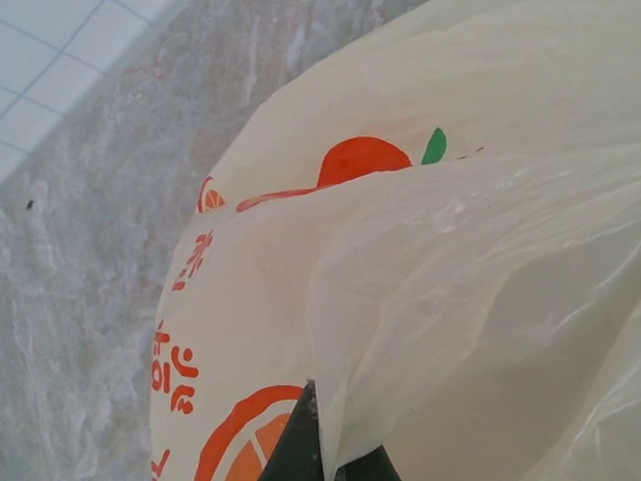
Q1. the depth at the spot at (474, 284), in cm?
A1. 20.1 cm.

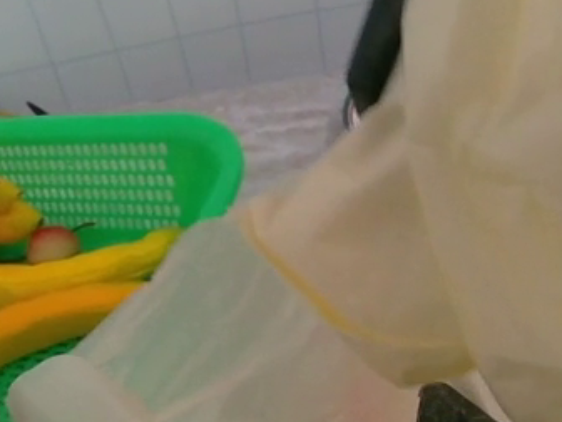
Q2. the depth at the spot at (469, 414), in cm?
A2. 8.5 cm.

